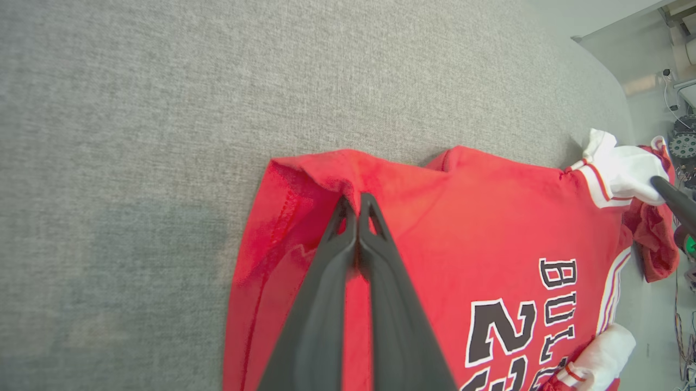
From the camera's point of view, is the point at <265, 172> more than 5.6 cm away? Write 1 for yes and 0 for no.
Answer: 1
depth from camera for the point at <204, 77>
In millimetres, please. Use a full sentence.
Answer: The point at <204, 77> is at a depth of 110 mm.
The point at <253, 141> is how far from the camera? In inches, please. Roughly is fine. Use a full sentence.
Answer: The depth of the point at <253, 141> is 5 in.
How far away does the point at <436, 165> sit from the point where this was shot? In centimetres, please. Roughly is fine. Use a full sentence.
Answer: From where the picture was taken, the point at <436, 165> is about 17 cm away.
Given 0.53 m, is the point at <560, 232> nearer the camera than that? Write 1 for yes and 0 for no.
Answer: 1
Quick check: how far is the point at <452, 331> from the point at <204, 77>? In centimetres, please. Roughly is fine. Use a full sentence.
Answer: Between the point at <452, 331> and the point at <204, 77>, the distance is 20 cm.
